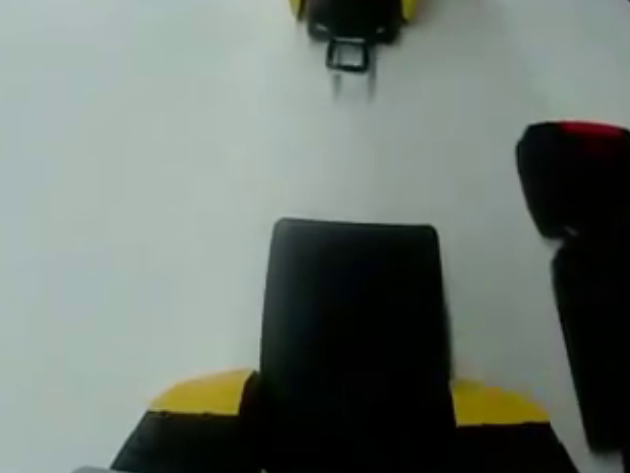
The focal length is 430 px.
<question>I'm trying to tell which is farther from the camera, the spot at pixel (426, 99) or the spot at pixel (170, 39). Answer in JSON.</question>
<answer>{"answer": "spot at pixel (170, 39)"}</answer>
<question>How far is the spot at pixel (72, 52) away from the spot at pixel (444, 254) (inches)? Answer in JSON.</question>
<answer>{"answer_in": 10.1}</answer>
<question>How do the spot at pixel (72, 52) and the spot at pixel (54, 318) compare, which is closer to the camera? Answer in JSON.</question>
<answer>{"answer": "spot at pixel (54, 318)"}</answer>
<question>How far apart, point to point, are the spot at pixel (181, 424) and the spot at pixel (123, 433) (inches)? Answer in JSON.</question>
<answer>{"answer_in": 2.3}</answer>
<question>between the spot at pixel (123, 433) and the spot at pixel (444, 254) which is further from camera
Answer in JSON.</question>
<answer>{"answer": "spot at pixel (444, 254)"}</answer>
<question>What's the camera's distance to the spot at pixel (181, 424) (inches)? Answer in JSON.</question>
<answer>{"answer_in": 3.4}</answer>
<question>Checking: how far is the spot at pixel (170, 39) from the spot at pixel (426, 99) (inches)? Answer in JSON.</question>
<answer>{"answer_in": 6.2}</answer>
